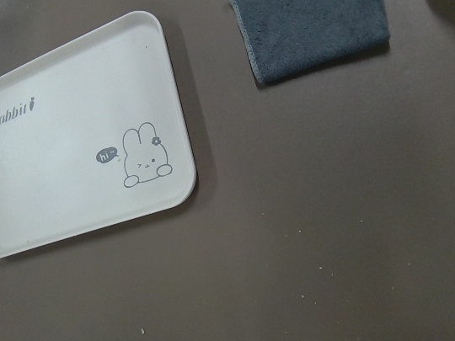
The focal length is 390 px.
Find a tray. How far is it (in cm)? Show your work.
Location: (76, 142)
Edge pixels: (44, 54), (96, 228)
Apparent size = sqrt((96 - 44)**2 + (228 - 54)**2) = 182 px
Physical size ~ 22.4 cm
Distance from the camera = focal length * physical size / apparent size = 390 * 22.4 / 182 = 48.0 cm
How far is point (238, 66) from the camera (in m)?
0.391
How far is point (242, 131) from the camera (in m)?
0.384
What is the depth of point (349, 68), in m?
0.353
